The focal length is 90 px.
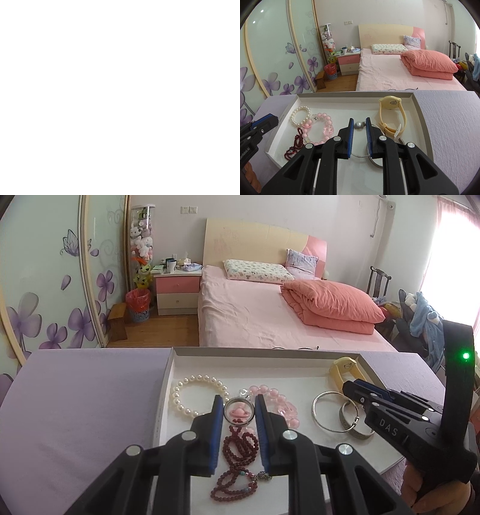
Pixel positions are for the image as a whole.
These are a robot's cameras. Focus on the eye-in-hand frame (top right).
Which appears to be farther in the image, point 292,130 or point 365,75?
point 365,75

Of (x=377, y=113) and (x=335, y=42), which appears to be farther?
(x=335, y=42)

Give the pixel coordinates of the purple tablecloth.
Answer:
[450,120]

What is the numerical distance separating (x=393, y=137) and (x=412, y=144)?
0.087m

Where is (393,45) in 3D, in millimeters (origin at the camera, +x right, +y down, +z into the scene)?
(653, -1016, 1501)

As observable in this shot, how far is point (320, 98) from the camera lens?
0.771ft

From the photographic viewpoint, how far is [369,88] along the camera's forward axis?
2.505 ft

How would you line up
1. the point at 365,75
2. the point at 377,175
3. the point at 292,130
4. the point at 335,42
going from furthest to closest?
the point at 335,42
the point at 365,75
the point at 292,130
the point at 377,175

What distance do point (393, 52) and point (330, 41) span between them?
4.066 ft

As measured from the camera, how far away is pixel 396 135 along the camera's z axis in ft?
0.434

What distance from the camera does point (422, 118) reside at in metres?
0.140

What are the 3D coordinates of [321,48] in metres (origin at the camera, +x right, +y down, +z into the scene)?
(-0.863, -1.105, 1.758)

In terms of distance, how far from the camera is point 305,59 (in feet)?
4.147

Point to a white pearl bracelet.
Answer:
(300, 114)

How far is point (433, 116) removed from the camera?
16.5 cm

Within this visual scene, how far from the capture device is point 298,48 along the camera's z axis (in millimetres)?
1036

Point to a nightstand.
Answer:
[349,63]

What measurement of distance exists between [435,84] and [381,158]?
3.200 ft

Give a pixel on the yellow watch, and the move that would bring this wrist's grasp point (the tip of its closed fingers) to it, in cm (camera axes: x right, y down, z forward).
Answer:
(390,103), offset (6.1, -2.4, 5.2)

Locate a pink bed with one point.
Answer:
[390,75]

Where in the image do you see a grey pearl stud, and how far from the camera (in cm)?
(358, 125), 17.8 cm

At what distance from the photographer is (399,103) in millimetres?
167

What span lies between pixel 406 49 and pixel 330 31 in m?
1.541
